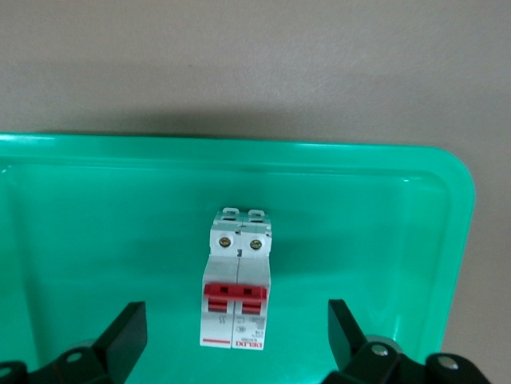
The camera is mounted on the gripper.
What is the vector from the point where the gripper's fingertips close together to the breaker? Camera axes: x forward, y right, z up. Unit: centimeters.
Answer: [0.2, 0.0, 1.6]
